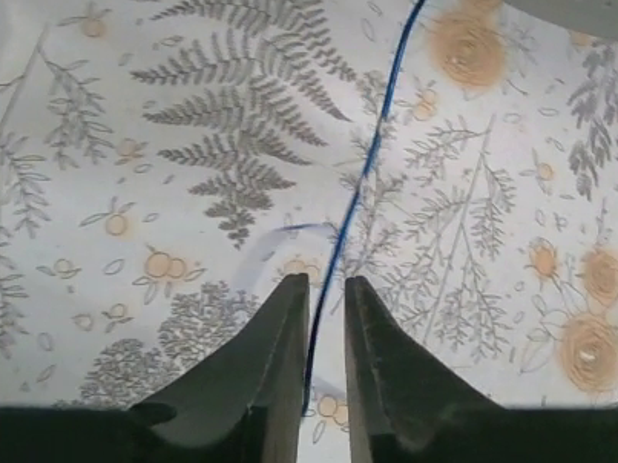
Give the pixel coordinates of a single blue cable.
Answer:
(368, 158)

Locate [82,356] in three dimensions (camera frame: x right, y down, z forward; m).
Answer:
(-0.090, 0.050, 0.269)

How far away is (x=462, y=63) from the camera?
1.131 ft

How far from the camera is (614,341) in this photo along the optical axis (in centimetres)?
34.6

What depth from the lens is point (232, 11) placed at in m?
0.311

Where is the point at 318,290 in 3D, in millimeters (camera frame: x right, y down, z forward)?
(5, 27, 302)

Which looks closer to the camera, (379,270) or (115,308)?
(115,308)

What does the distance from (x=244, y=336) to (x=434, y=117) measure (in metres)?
0.251

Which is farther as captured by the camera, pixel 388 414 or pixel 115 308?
pixel 115 308

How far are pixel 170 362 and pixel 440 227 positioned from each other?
0.469 ft

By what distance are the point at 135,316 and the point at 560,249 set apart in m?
0.217

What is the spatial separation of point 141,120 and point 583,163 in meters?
0.236

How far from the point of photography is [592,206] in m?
0.355

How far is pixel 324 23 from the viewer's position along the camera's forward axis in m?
0.325

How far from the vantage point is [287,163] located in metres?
0.307

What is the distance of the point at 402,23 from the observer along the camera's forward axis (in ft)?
1.109

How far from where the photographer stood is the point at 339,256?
0.308 meters

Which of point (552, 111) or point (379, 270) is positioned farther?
point (552, 111)
